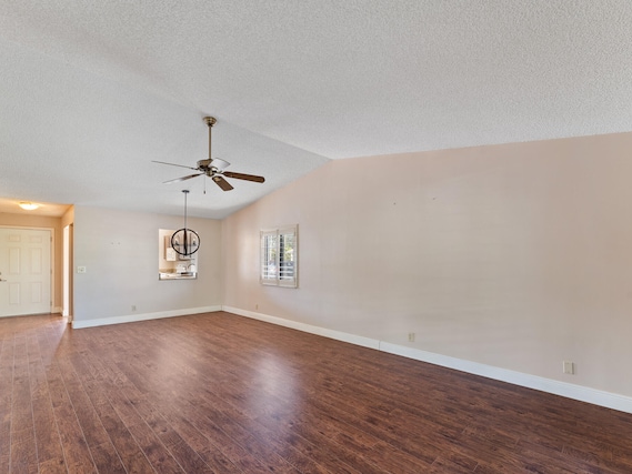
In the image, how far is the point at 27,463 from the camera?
2.19 meters

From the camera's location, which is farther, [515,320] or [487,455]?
[515,320]

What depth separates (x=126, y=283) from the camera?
6900 mm

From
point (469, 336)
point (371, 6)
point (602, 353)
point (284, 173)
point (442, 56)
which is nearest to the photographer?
point (371, 6)

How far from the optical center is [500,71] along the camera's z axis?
2125 millimetres

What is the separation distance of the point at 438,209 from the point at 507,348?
72.1 inches

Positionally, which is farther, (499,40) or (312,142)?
(312,142)

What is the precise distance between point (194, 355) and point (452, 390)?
338 centimetres

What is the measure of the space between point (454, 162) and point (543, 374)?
102 inches

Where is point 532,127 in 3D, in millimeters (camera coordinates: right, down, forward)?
(2057, -1044, 3032)

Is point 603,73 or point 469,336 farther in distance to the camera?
point 469,336

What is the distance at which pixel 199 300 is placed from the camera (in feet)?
26.2

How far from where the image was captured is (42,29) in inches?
82.7

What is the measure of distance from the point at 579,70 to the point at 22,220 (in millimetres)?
10329

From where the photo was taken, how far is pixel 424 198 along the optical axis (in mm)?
4391

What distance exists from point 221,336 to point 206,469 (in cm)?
362

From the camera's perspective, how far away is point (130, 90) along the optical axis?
3.07 meters

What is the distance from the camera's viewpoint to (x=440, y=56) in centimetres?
203

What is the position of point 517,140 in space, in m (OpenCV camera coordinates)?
(2.20, -1.06, 3.50)

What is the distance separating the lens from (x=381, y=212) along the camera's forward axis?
192 inches

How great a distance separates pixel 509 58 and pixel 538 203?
2.05 meters

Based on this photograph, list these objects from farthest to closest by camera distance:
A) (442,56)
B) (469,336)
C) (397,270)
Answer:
(397,270)
(469,336)
(442,56)

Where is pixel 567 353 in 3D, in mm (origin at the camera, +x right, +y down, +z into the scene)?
(2552, 1186, 3245)
